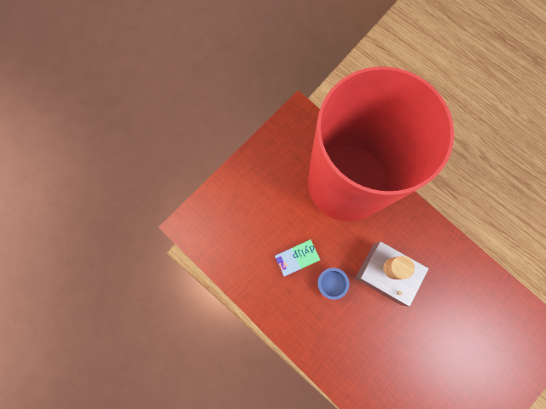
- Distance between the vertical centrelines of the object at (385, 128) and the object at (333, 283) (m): 0.150
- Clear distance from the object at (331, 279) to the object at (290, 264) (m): 0.016
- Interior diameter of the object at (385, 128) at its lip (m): 0.125
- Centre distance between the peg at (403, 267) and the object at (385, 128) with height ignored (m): 0.138
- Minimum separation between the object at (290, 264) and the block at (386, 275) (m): 0.056
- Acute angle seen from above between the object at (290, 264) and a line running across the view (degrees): 24
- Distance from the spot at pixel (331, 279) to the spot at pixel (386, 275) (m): 0.077
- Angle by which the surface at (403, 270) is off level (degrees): 0
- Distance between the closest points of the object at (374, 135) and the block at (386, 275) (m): 0.038
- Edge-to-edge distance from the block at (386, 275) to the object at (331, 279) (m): 0.013
